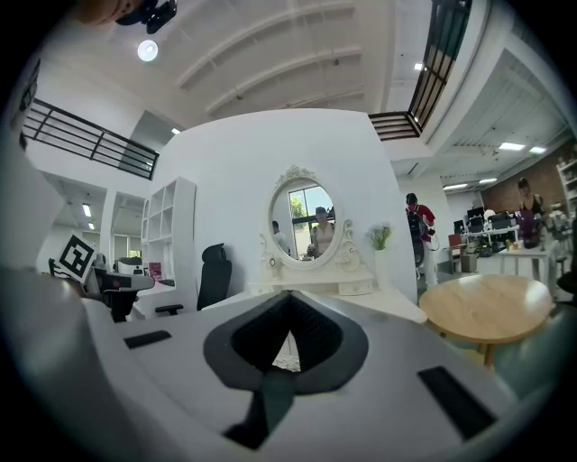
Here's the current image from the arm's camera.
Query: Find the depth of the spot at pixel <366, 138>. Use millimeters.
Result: Somewhere near 844 millimeters.
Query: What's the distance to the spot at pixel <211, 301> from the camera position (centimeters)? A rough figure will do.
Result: Looks like 89 centimeters.
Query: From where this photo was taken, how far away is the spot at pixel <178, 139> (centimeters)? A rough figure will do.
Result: Close to 198 centimeters.
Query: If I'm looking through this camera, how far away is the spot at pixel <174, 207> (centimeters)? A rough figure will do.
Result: Its depth is about 115 centimeters.
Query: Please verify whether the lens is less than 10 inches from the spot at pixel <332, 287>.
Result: No
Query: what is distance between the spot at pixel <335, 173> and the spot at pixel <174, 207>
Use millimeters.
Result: Straight line: 1544 millimeters.
